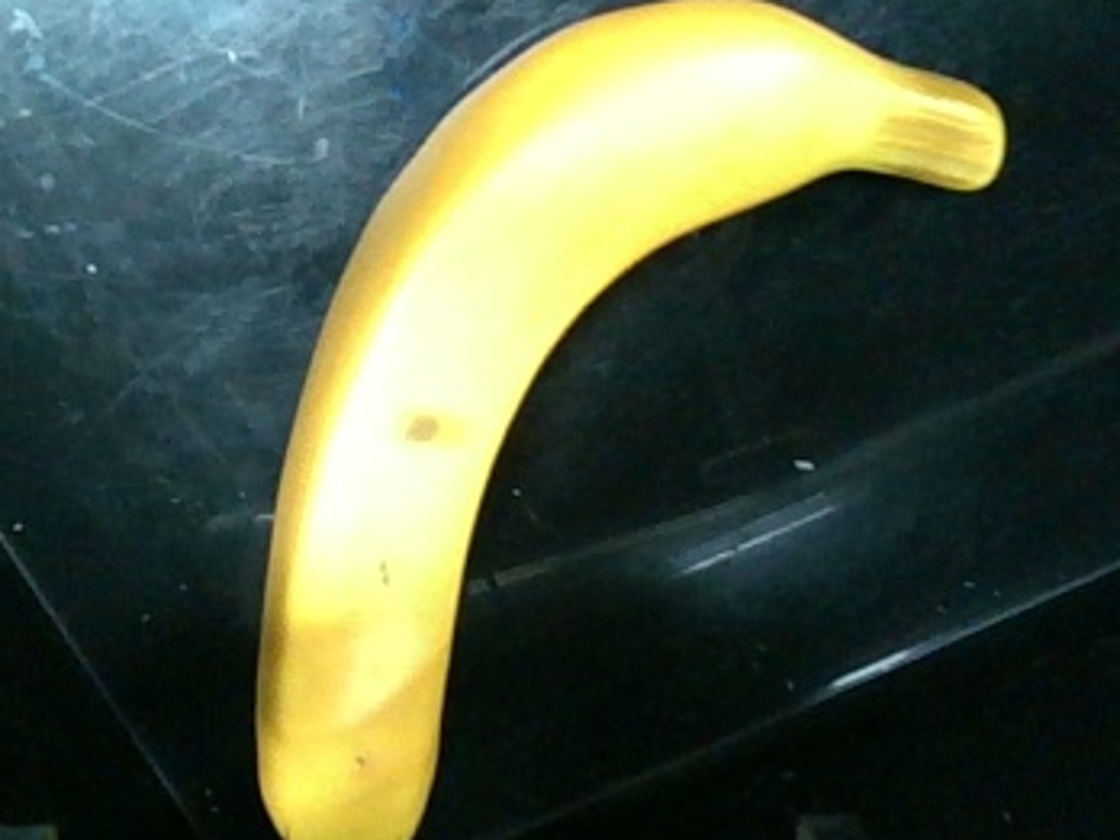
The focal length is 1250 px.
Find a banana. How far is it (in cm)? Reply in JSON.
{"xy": [658, 120], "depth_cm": 19.6}
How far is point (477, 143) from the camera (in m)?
0.200
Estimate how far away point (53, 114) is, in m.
0.222
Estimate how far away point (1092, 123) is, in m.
0.236
